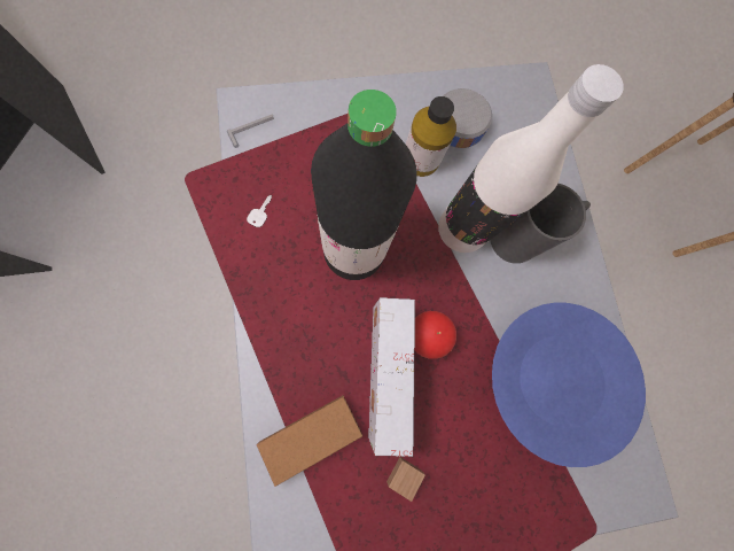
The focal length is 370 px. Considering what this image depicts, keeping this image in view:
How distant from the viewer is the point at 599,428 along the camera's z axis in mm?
495

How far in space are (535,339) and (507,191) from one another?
0.828 feet

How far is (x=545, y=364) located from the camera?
20.22 inches

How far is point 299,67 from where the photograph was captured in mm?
1521

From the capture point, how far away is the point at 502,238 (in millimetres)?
512

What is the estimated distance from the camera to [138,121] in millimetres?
1421

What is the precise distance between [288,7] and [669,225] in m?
1.81

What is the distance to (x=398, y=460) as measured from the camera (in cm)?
47.5

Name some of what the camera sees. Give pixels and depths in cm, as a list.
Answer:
- bottle (361, 186): 27.1 cm
- box (309, 440): 45.4 cm
- hex key (247, 126): 55.7 cm

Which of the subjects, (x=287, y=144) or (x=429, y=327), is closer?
(x=429, y=327)

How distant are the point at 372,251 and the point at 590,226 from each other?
0.38 m

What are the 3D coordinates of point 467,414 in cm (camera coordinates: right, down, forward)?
(13.4, 18.6, 49.6)

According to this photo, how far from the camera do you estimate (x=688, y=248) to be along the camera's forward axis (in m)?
1.39

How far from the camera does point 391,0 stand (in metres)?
1.62

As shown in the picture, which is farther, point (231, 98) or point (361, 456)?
point (231, 98)

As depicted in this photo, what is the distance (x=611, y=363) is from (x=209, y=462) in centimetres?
118.0

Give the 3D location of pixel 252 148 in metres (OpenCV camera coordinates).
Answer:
(-0.171, -0.190, 0.556)

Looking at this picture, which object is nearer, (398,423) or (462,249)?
(398,423)
